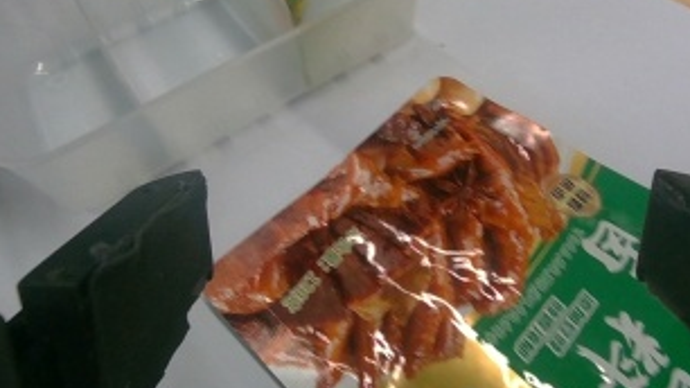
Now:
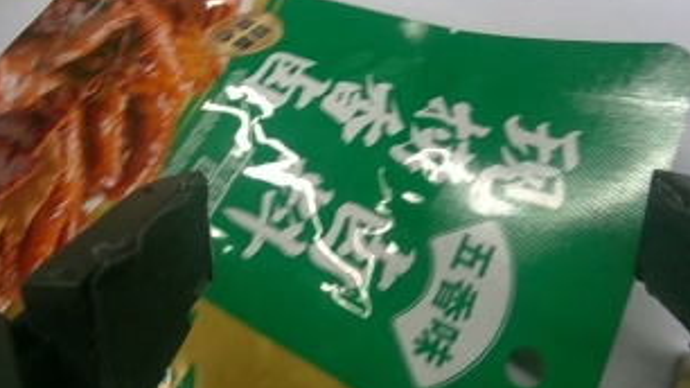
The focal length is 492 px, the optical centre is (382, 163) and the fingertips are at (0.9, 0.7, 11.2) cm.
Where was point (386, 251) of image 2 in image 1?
out of view
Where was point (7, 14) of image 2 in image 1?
[342, 111]
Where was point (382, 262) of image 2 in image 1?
out of view
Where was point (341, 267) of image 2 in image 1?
out of view
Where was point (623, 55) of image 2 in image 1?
out of view
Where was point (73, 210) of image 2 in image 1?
[448, 311]
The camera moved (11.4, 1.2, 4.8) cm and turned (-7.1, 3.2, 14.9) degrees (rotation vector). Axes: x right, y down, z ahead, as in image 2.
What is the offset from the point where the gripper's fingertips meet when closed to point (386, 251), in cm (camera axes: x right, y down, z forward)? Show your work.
Same point in image 1: out of view, so can't triangulate
Estimated depth ≈ 12.3 cm
Right of the camera = (x - centre x) · depth / focal length = (386 - 382) · 12.3 / 492 = 0.1 cm
Down from the camera = (y - centre y) · depth / focal length = (251 - 163) · 12.3 / 492 = 2.2 cm
Offset = (right, down, depth) - fingertips = (0.1, 2.2, 12.3) - (0.9, 0.7, 11.2) = (-0.8, 1.5, 1.1) cm
If I closed now, would that point be between the fingertips? maybe
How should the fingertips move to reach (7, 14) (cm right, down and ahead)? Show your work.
Same point in image 1: (342, 111)
Lens distortion: small
Corrected for the turn = (342, 111) rotated by (7.1, -3.2, -14.9) degrees = (293, 64)
Shift in x = 293 - 7 = 286 px
Pixels from centre = 293 - 382 = -89 px
Depth = (focal length · move right - pixels from centre · move ahead) / shift = (492 · 11.4 - (-89) · 4.8) / 286 = (5608.8 - (-427.2)) / 286 = 6036 / 286 = 21.1 cm
Right of the camera ≈ -16.2 cm
Down from the camera ≈ -6.5 cm
Offset = (right, down, depth) - fingertips = (-16.2, -6.5, 21.1) - (0.9, 0.7, 11.2) = (-17.1, -7.2, 9.9) cm
If I closed now, would that point be between the fingertips? no
